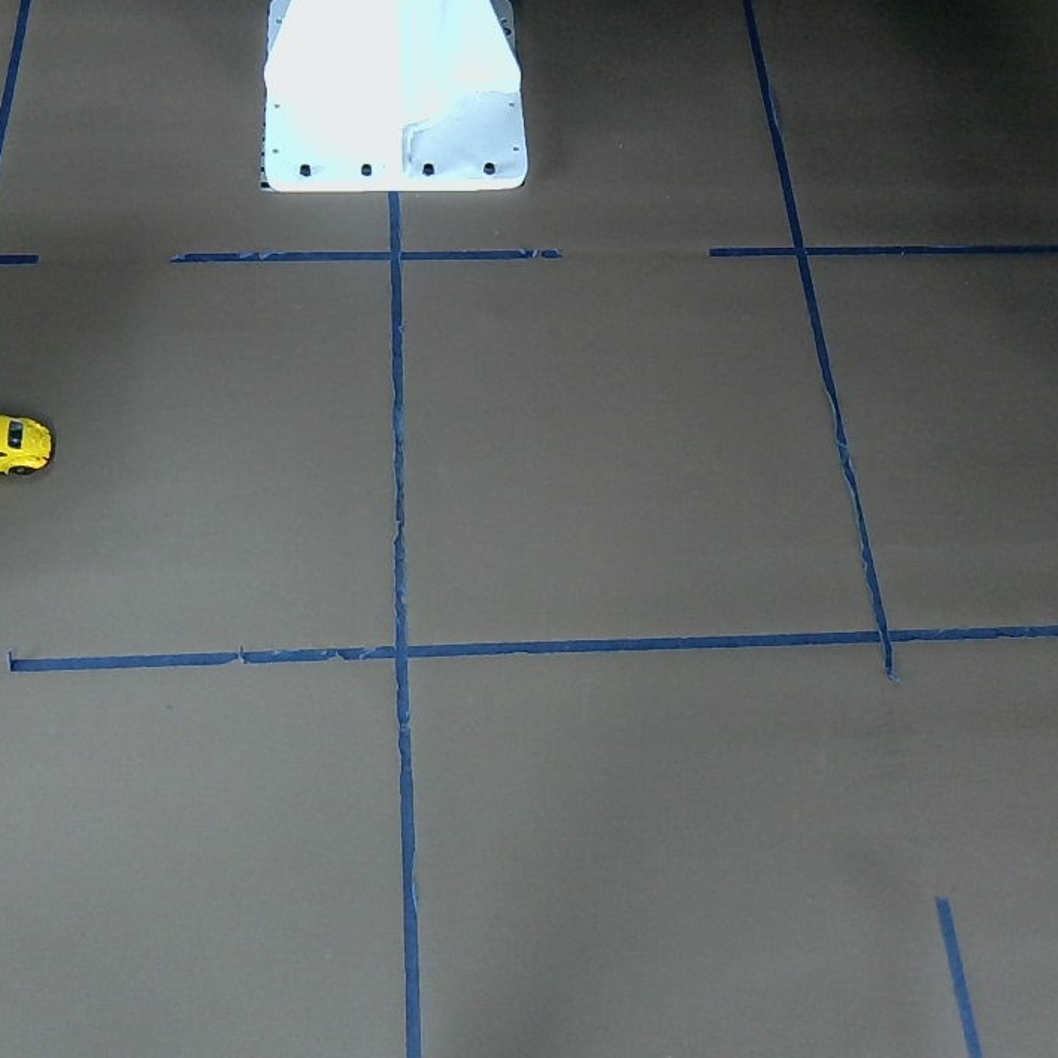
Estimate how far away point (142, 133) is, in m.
1.044
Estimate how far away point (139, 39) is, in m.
1.094
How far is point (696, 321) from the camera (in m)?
0.977
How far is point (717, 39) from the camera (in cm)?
113.1
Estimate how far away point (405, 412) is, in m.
0.926
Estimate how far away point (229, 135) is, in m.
1.050
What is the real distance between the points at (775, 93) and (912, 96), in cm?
15.2
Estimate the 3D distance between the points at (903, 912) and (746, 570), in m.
0.287
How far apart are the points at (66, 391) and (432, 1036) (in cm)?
61.6
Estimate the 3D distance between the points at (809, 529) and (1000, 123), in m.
0.558
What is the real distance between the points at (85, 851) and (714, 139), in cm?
89.5
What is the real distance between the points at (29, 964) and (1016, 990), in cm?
71.2
